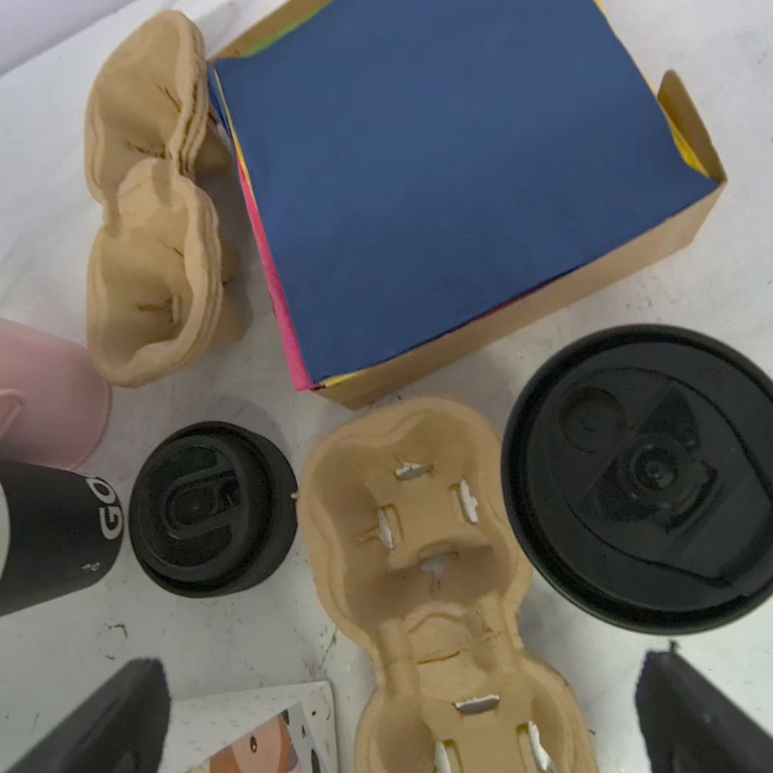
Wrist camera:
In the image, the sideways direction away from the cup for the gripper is left.
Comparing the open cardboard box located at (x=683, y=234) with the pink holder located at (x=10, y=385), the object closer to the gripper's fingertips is the open cardboard box.
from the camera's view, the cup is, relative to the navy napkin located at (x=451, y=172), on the right.
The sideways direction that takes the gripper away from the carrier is left.
